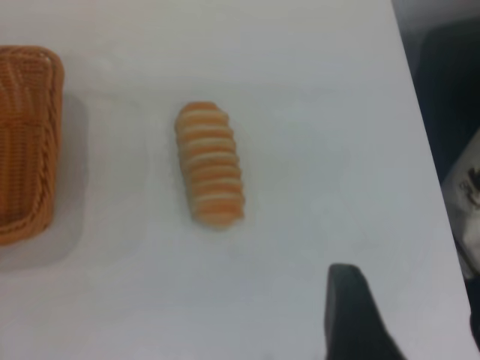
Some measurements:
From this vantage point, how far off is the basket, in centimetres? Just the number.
46.1
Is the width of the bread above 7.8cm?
no
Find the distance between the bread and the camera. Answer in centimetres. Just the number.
47.9
